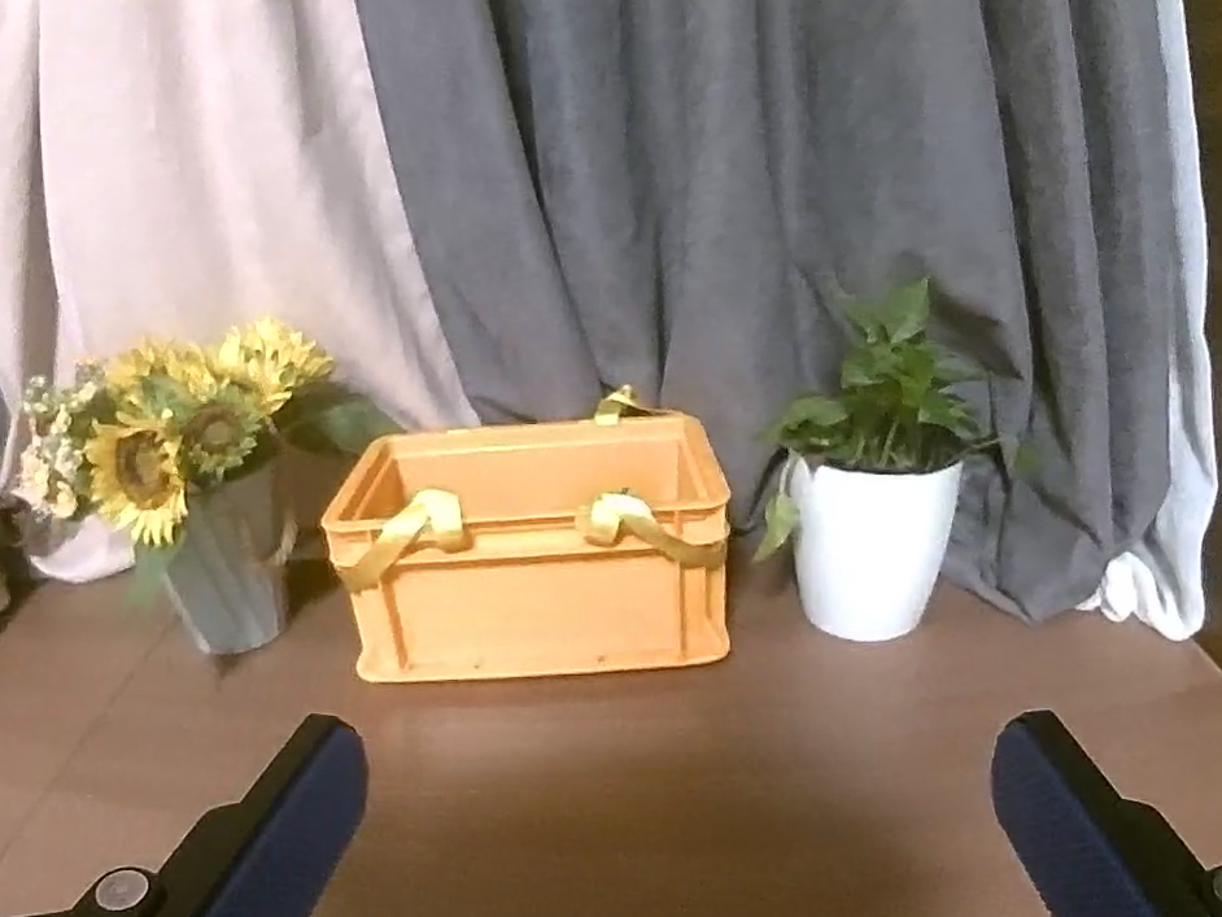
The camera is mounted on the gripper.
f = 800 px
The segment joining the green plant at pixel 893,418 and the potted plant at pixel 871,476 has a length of 2 inches.
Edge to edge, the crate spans 11 inches.
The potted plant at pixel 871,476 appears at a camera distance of 22 inches.
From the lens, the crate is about 21 inches away.
